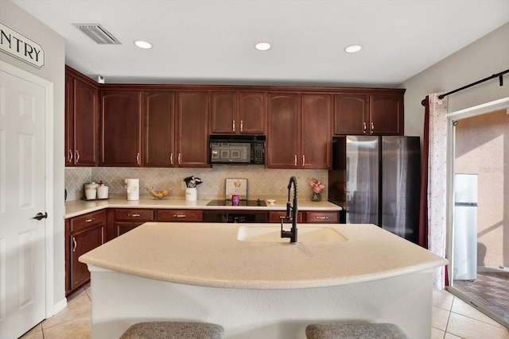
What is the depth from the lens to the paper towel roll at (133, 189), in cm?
342.3
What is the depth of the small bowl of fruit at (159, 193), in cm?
354.7
